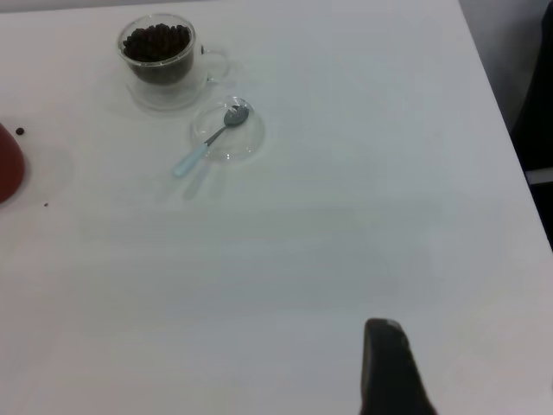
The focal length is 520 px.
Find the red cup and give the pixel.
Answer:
(8, 164)

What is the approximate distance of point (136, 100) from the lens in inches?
24.83

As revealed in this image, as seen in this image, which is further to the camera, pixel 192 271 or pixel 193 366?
pixel 192 271

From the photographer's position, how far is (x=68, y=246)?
52.9 cm

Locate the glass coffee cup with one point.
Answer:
[160,59]

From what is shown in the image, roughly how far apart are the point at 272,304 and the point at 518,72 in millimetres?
870

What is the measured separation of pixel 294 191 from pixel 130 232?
17.4 cm

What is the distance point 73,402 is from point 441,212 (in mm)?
385

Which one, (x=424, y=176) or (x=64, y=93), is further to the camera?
(x=64, y=93)

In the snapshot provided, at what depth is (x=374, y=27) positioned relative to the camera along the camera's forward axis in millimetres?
683

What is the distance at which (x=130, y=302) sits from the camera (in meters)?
0.496

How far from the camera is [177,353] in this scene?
0.469 m

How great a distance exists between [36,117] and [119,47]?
133mm

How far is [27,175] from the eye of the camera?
578 millimetres

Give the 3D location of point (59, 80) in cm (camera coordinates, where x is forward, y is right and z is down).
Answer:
(65.1, -26.2, -16.3)

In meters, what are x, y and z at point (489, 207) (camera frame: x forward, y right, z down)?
(0.536, 0.219, -0.007)

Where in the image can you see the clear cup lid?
(229,132)

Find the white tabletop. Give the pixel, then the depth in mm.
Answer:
[346,226], 531 mm

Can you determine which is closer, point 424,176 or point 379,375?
point 379,375

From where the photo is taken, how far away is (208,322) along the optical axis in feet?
1.583

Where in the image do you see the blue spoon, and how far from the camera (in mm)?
[209, 139], 592 mm

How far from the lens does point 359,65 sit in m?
0.648
